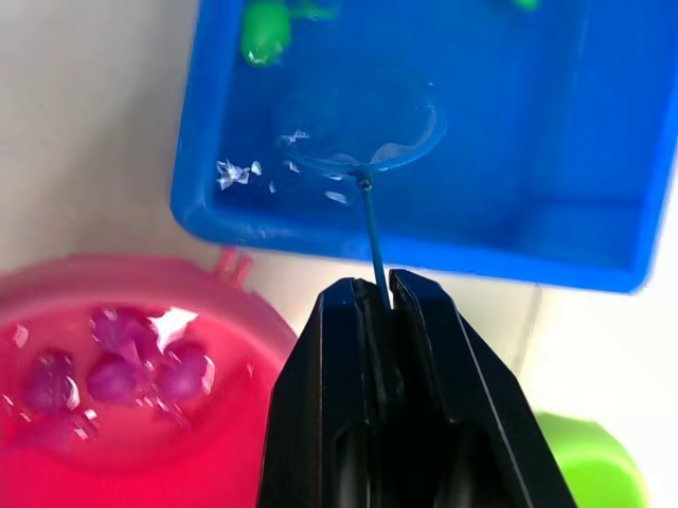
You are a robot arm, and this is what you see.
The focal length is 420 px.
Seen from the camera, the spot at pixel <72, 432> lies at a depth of 0.175 metres.
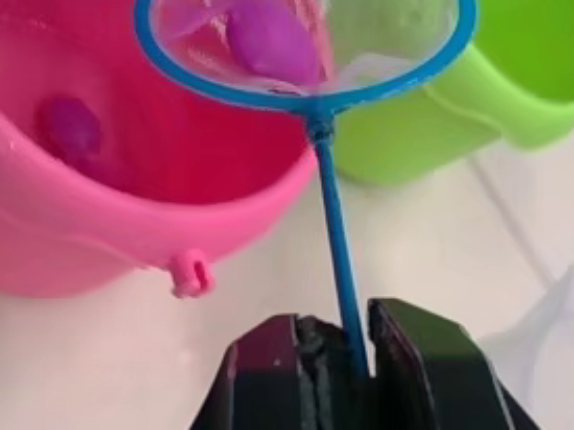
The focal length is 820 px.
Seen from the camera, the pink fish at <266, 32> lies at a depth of 0.184 metres.
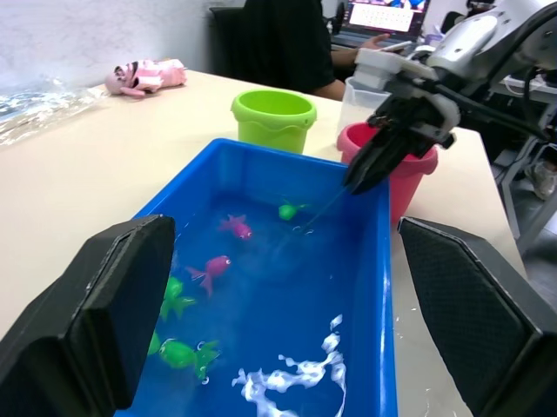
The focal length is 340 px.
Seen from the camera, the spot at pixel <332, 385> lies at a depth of 0.224 metres.
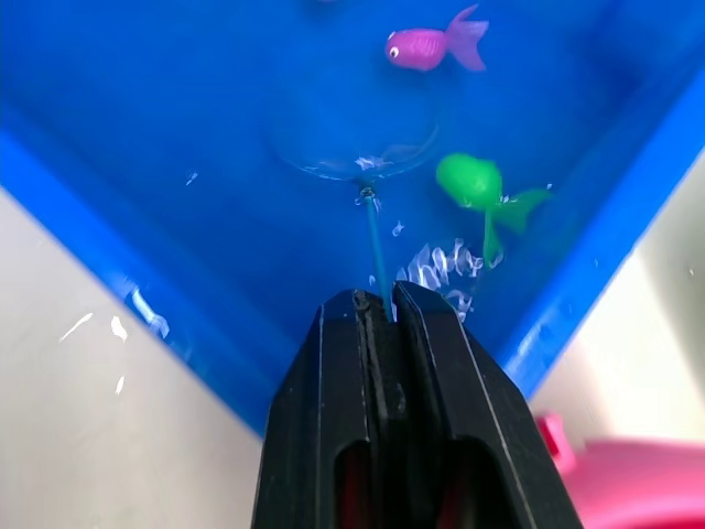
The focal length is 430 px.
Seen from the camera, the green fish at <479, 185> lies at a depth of 0.143 metres.
